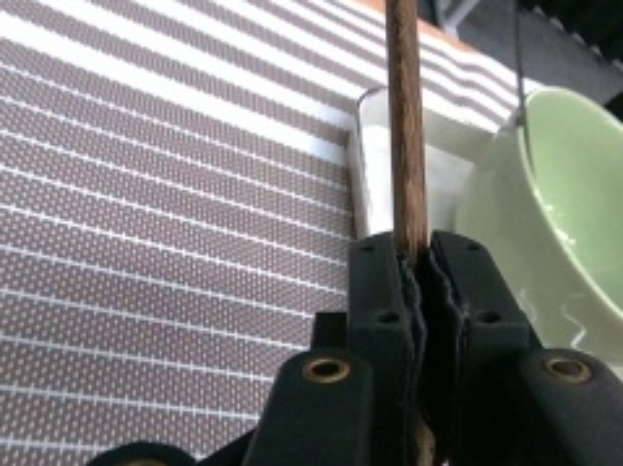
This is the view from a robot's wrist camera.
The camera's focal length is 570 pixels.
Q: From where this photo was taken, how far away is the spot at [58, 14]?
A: 21.2 cm
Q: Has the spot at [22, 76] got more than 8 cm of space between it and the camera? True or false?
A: True
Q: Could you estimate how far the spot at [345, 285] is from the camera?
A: 21.4 cm
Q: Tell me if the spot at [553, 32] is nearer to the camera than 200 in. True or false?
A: True
